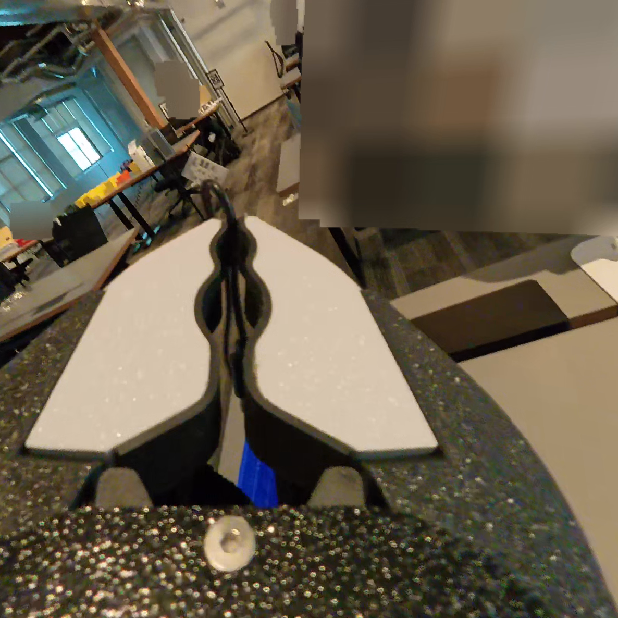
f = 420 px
What distance is pixel (484, 249) from the camera at?
about 2.06 m
Tell me the distance from the viewpoint to pixel (417, 255).
about 2.26 m
Is the gap between the camera and pixel (277, 200) smaller than 6 m? Reply YES or NO.
YES
How much farther from the viewer is pixel (70, 260) than pixel (554, 329)?
about 2.87 m
How much distance separates the camera from pixel (518, 479)?
about 0.07 m
Guess how far pixel (400, 270) is from the lens.
about 2.22 m
Not the pixel distance, the real one: how far is pixel (417, 255) from pixel (400, 270)?
about 0.13 m
